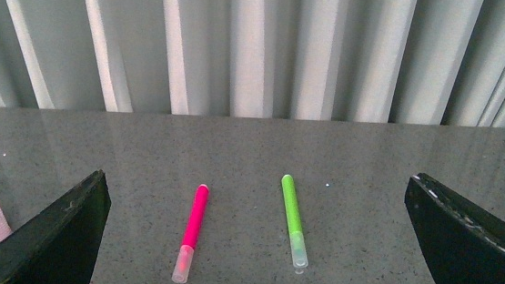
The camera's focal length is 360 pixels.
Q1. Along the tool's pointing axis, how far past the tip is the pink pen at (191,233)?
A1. 20.2 centimetres.

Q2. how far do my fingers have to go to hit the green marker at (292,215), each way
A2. 7.5 centimetres right, 26.2 centimetres down, 22.9 centimetres forward.

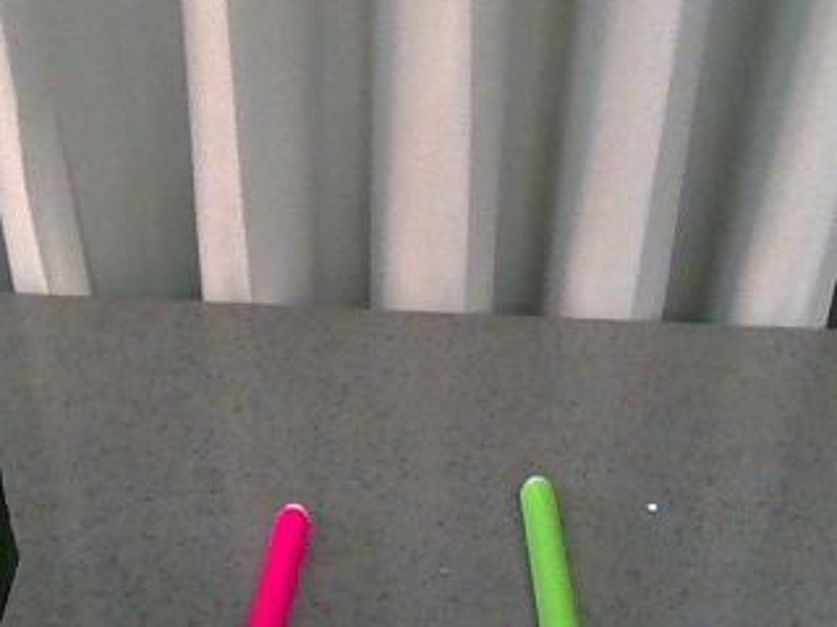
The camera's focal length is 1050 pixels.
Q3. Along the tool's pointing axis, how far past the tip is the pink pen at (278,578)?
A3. 23.6 centimetres.

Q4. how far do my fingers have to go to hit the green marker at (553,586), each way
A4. 8.1 centimetres right, 26.1 centimetres down, 23.1 centimetres forward.

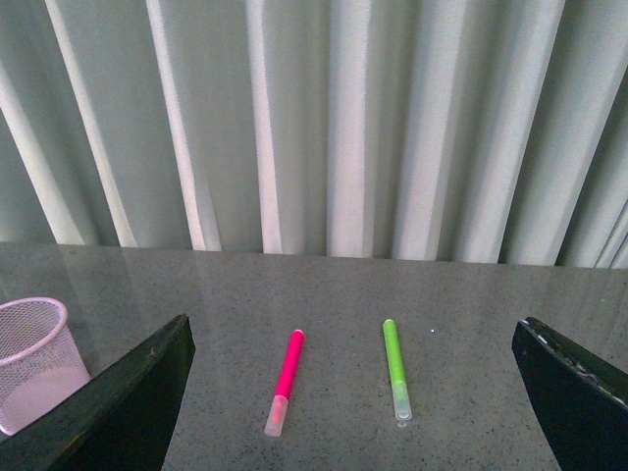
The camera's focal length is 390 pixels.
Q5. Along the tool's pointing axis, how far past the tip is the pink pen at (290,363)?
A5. 22.8 centimetres.

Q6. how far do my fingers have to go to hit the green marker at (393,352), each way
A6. 8.1 centimetres right, 26.2 centimetres down, 24.4 centimetres forward.

